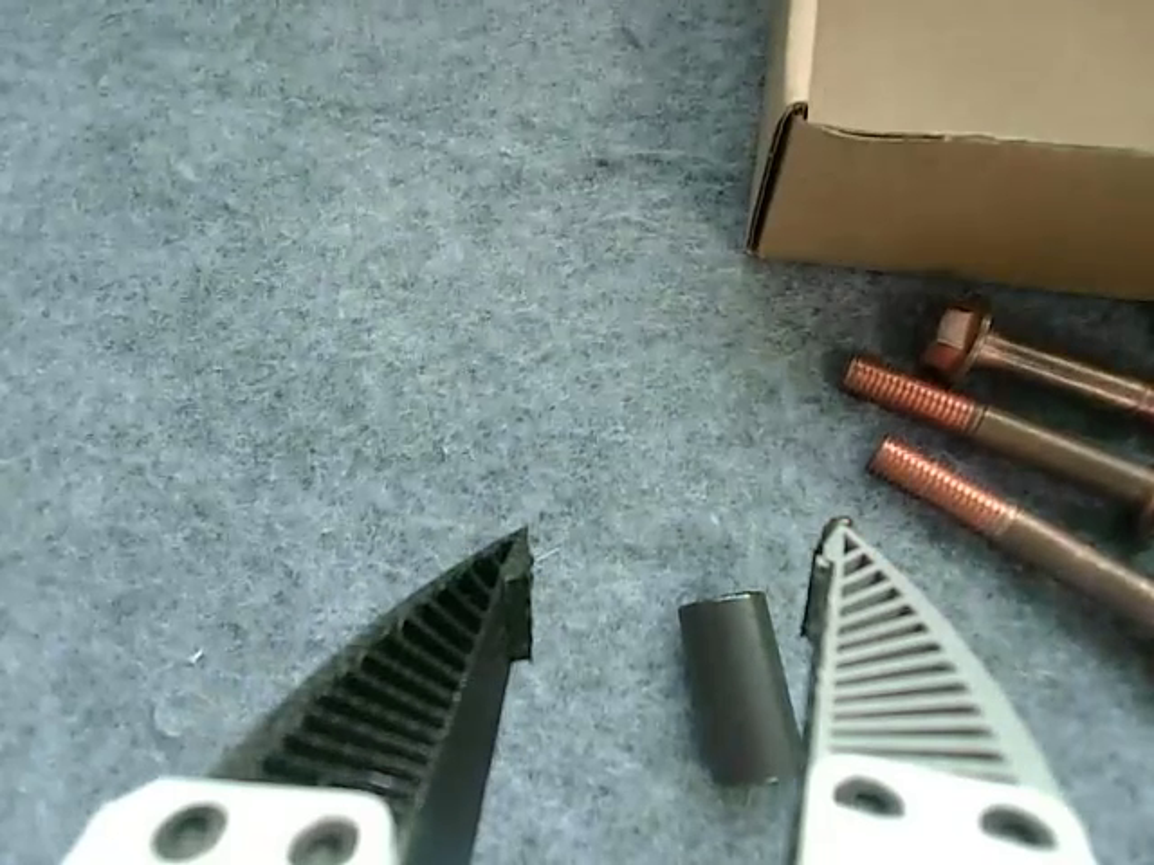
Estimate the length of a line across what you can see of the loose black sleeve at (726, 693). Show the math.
True size ≈ 1.8 cm
Edges: (691, 702), (784, 680)
Apparent size = √((784 - 691)² + (702 - 680)²) = 96 px
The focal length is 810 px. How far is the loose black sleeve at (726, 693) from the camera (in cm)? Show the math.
Depth = focal length · true size / apparent size = 810 · 1.8 / 96 = 15.2 cm
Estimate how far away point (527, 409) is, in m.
0.189
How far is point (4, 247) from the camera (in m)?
0.213
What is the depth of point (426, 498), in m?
0.184
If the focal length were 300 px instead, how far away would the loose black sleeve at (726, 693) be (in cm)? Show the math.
Depth = focal length · true size / apparent size = 300 · 1.8 / 96 = 5.6 cm
